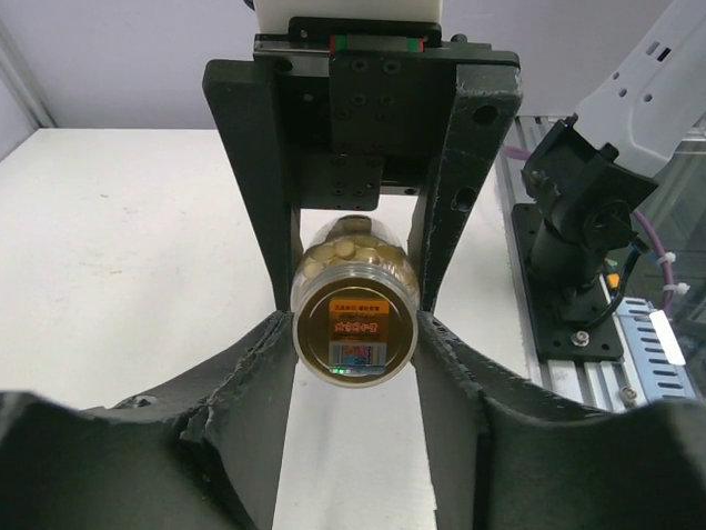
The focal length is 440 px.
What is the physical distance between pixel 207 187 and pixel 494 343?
1.296ft

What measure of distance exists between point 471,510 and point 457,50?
0.430 feet

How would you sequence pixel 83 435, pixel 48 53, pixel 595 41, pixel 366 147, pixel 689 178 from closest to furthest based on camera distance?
pixel 83 435 < pixel 366 147 < pixel 595 41 < pixel 689 178 < pixel 48 53

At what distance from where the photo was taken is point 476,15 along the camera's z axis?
54.8cm

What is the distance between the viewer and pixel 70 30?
613 mm

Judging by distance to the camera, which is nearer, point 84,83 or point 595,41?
point 595,41

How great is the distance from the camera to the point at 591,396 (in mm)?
348

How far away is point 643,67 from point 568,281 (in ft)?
0.595

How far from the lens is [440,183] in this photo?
0.517 ft

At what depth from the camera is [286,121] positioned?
0.552ft

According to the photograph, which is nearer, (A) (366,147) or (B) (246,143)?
(B) (246,143)

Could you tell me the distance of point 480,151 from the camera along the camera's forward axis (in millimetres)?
149

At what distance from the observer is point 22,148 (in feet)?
2.131

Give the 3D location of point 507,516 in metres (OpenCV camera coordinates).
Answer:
(0.023, 0.037, 0.063)

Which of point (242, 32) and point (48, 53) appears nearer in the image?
point (242, 32)

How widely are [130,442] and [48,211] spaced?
2.024 feet

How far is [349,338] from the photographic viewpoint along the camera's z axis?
5.48 inches

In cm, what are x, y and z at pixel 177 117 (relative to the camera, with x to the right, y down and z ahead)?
(-28.0, -23.5, 69.1)

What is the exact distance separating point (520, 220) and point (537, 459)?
463mm

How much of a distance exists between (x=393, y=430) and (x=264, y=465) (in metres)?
0.247

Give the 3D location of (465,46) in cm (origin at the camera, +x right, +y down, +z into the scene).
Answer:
(3.7, -7.2, 14.4)

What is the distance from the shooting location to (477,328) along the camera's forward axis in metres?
0.392

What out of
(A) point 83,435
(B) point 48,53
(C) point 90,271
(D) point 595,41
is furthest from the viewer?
(B) point 48,53
